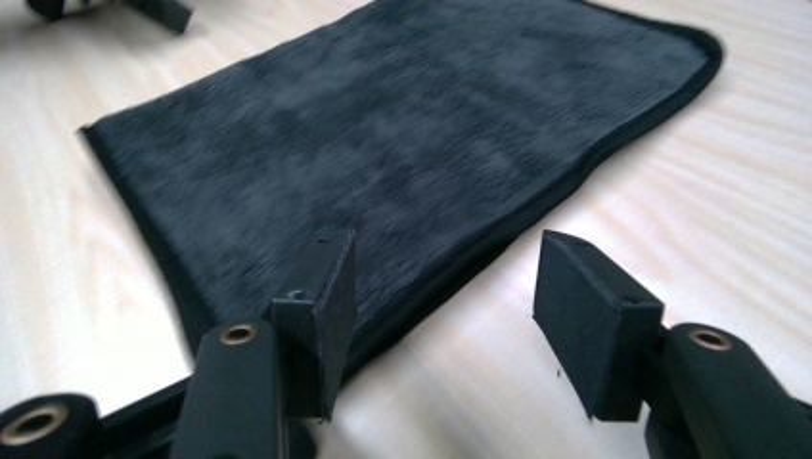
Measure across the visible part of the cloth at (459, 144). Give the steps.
True span ≈ 31.0 cm
Opposite edges: (164, 271), (709, 37)
Span in pixels = sqrt((709 - 164)^2 + (271 - 37)^2) = 593 px
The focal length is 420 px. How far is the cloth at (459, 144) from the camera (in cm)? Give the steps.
Distance from the camera = focal length * true span / span in pixels = 420 * 31.0 / 593 = 22.0 cm
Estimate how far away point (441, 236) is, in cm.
17.3
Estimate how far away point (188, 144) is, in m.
0.22
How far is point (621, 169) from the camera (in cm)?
19.6
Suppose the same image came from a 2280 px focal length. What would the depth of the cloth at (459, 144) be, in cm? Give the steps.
Distance from the camera = focal length * true span / span in pixels = 2280 * 31.0 / 593 = 119.2 cm
